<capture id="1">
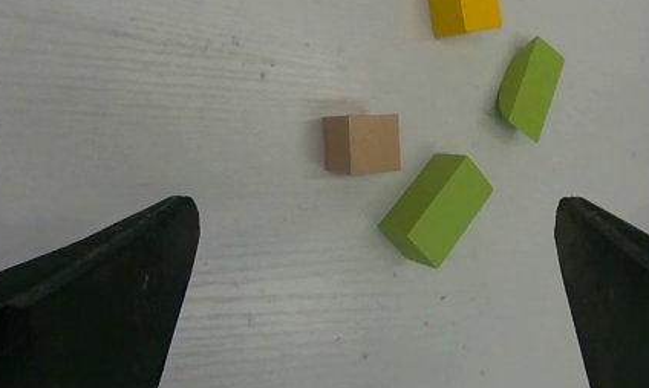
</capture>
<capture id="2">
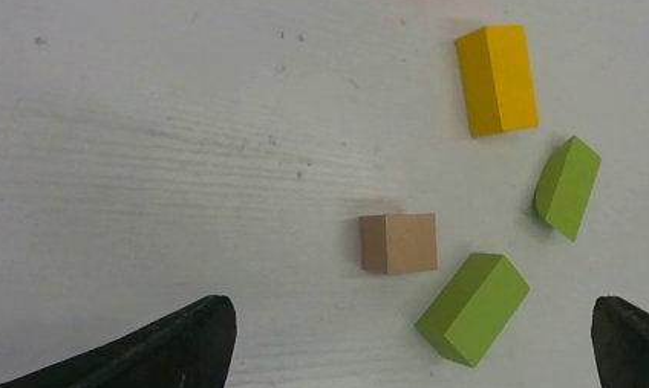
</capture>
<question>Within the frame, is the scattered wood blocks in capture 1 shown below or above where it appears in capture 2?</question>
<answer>Above.</answer>
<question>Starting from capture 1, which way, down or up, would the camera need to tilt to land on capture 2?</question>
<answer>Up.</answer>
